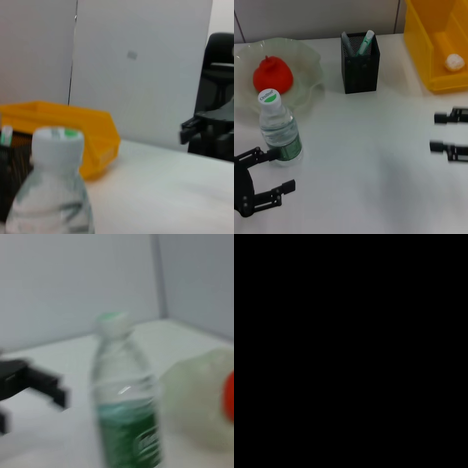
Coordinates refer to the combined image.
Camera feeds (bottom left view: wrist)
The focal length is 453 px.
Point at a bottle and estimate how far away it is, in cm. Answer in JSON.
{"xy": [126, 407], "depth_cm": 40.7}
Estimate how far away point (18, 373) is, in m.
0.46
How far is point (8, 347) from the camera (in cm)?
93.1
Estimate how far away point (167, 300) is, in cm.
101.7
